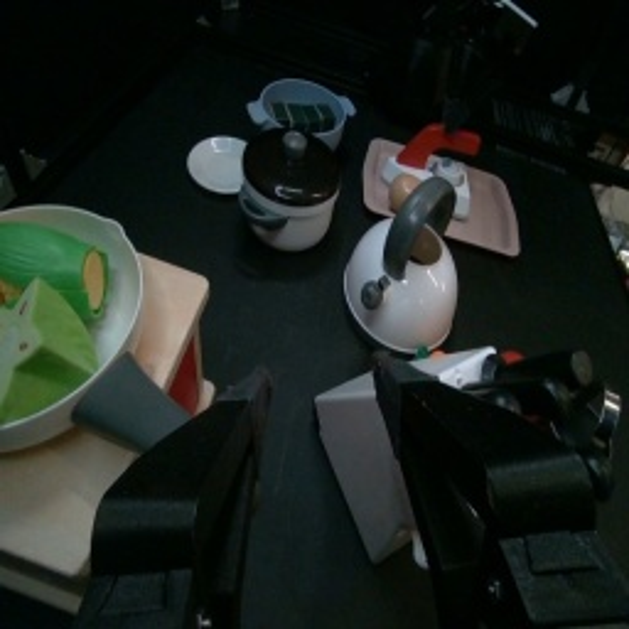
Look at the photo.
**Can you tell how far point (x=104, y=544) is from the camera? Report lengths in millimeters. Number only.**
69

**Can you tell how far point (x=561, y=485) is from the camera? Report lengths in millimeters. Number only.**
72

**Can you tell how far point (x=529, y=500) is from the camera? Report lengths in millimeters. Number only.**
72

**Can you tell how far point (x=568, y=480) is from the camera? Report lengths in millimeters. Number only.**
73

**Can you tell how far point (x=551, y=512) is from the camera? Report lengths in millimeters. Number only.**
72

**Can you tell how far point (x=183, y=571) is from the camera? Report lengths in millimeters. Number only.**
69

